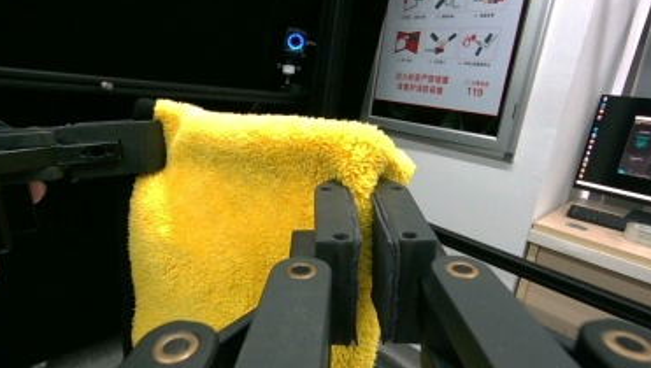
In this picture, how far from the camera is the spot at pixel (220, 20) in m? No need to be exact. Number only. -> 1.2
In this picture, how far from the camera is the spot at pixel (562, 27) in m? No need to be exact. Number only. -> 1.1
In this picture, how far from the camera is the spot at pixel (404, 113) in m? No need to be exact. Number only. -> 1.5
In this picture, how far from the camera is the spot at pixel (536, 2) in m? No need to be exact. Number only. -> 1.1
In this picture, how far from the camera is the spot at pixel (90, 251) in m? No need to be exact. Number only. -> 1.3
